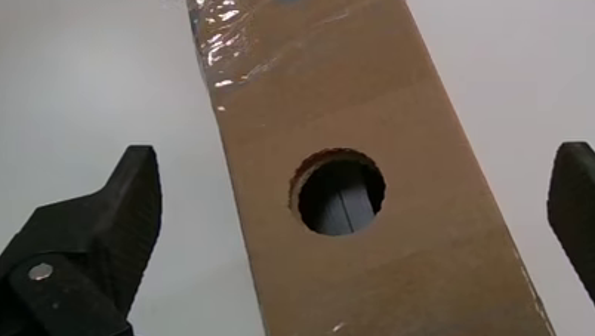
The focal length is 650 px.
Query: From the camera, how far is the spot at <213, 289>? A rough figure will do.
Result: Roughly 38 centimetres from the viewpoint.
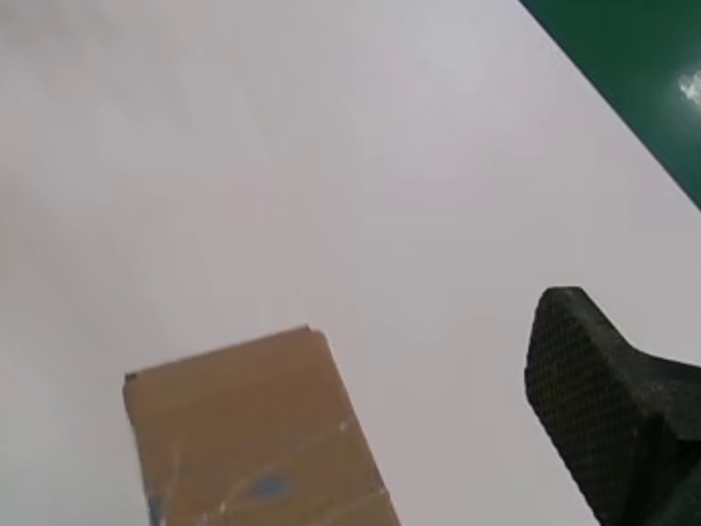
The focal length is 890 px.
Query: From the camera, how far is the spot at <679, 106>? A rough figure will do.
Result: Roughly 153 centimetres from the viewpoint.
